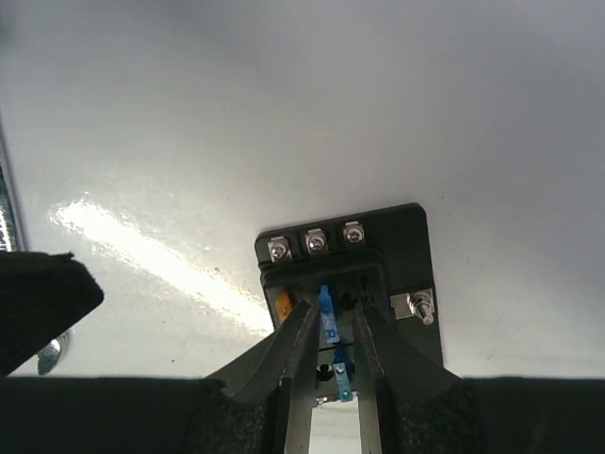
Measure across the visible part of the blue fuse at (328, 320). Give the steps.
Real span: about 2.3 cm
Endpoints: (321, 286), (333, 342)
Span in pixels = sqrt((333 - 321)^2 + (342 - 286)^2) = 57 px
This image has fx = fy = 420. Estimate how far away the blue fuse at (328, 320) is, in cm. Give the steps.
Depth = focal length * real span / span in pixels = 420 * 2.3 / 57 = 16.9 cm
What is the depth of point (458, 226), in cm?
17.5
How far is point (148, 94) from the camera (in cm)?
15.0
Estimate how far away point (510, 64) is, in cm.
15.4
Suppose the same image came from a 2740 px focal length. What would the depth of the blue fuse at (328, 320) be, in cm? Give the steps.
Depth = focal length * real span / span in pixels = 2740 * 2.3 / 57 = 110.6 cm
